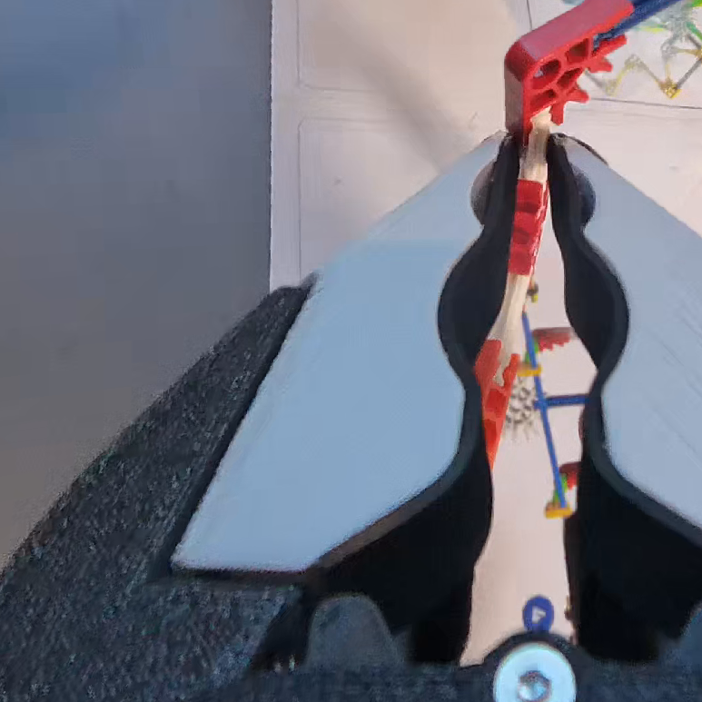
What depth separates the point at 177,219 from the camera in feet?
0.547

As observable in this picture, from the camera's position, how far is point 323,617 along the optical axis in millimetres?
66

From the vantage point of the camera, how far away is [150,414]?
8.8 cm

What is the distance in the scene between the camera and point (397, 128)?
0.582 ft

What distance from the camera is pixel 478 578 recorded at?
158 millimetres

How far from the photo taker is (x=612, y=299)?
0.296 ft
